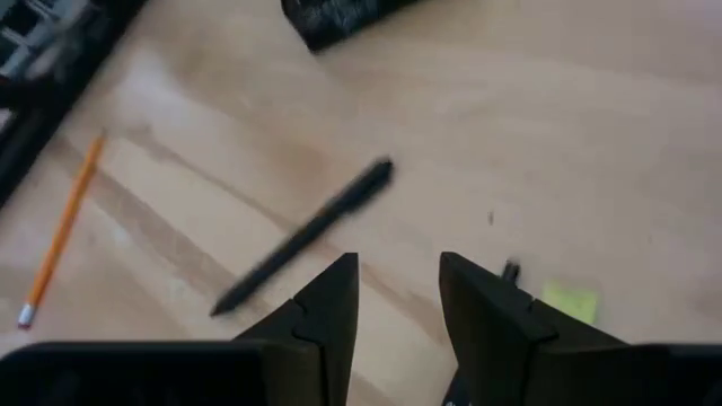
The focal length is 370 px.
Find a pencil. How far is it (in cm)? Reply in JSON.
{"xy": [43, 275], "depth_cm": 30.9}
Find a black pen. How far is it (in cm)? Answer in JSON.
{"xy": [367, 185], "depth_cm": 20.6}
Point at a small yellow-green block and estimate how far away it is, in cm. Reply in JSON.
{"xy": [575, 300], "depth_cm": 15.1}
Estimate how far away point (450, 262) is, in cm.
9.7
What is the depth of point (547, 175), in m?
0.174
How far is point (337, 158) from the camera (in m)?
0.228
